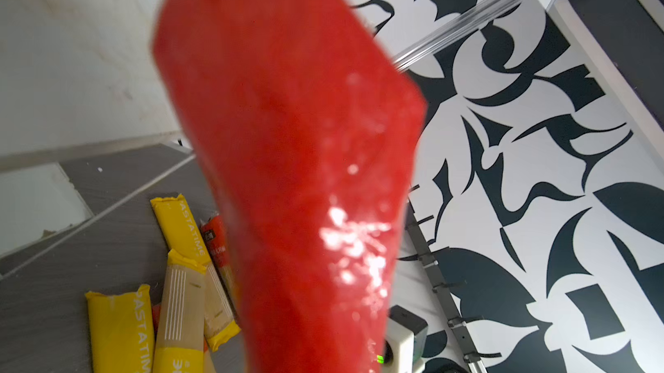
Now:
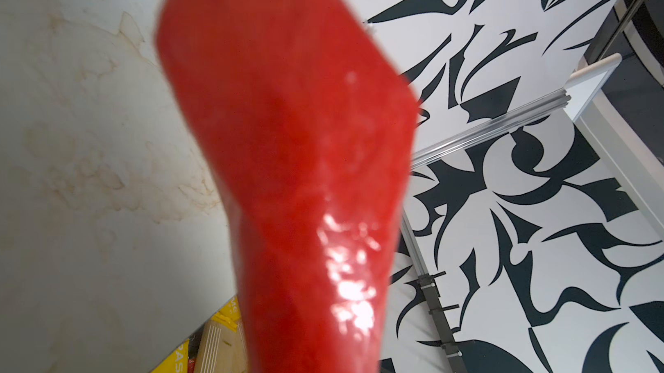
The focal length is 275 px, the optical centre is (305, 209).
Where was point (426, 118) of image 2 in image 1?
[391, 14]
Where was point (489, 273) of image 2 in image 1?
[461, 181]
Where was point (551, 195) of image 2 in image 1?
[522, 92]
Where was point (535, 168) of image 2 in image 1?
[506, 65]
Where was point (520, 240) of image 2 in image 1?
[491, 144]
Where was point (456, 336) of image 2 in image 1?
[431, 247]
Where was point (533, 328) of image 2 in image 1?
[504, 227]
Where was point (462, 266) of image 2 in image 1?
[435, 179]
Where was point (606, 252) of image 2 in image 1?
[573, 142]
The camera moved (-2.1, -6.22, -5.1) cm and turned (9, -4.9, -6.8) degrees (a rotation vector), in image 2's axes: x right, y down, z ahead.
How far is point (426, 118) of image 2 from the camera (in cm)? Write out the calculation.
Same point in image 1: (391, 14)
Lens distortion: small, but non-square pixels can throw off triangulation
Depth ≈ 70.0 cm
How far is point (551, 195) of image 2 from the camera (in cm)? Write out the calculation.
Same point in image 1: (522, 92)
Lens distortion: small, but non-square pixels can throw off triangulation
Depth ≈ 69.6 cm
